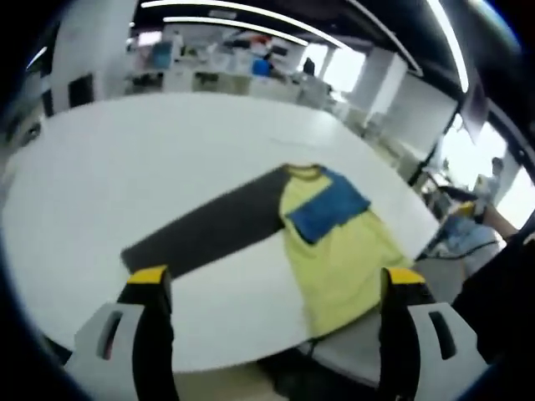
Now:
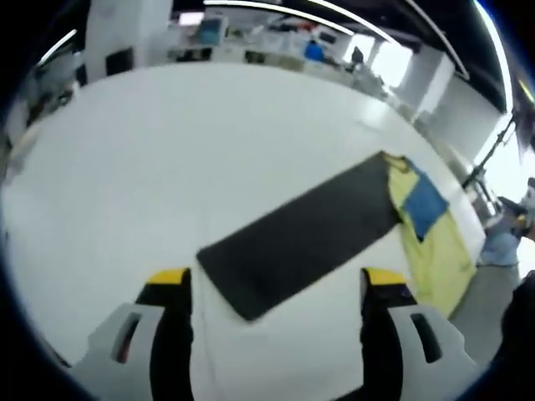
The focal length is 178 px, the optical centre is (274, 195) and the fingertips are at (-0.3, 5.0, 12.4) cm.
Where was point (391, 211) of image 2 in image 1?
[276, 219]
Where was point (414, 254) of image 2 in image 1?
[296, 256]
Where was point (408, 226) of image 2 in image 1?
[291, 232]
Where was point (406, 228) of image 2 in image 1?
[289, 233]
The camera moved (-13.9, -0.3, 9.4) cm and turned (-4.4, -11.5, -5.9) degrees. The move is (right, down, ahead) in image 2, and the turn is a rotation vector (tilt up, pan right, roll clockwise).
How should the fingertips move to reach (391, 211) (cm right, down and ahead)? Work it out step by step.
In image 1: (276, 219)
Lens distortion: too large to triangulate
Estimated depth ≈ 27.5 cm
Right of the camera ≈ 21.5 cm
Down from the camera ≈ 2.9 cm
Offset = (right, down, depth) − fingertips = (21.5, 2.9, 27.5) − (-0.3, 5.0, 12.4) = (21.8, -2.1, 15.1) cm
Would the fingertips close on that exact spot? no
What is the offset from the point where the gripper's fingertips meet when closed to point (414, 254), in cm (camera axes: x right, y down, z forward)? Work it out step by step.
In image 1: (296, 256)
Lens distortion: too large to triangulate
Estimated depth ≈ 21.9 cm
Right of the camera ≈ 23.6 cm
Down from the camera ≈ 9.9 cm
Offset = (right, down, depth) − fingertips = (23.6, 9.9, 21.9) − (-0.3, 5.0, 12.4) = (23.9, 4.9, 9.5) cm
Would the fingertips close on that exact spot? no
